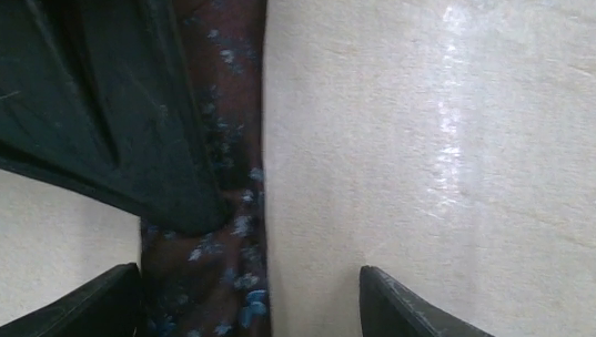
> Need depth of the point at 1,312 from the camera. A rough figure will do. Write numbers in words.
fifteen centimetres
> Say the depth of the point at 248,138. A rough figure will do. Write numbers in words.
fifteen centimetres
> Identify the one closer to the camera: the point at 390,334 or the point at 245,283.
the point at 390,334
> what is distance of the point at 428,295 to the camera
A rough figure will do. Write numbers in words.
fifteen centimetres
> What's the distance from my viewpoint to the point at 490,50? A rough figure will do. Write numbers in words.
sixteen centimetres
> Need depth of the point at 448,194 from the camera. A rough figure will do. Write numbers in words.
sixteen centimetres
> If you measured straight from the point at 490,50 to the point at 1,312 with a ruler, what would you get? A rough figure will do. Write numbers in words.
eighteen centimetres
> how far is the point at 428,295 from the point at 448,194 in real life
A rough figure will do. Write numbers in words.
three centimetres
